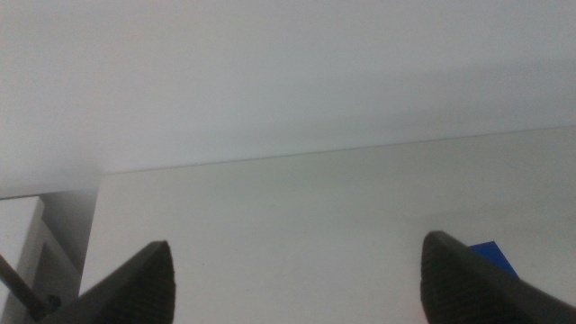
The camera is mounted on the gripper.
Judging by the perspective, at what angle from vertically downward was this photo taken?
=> roughly 45 degrees
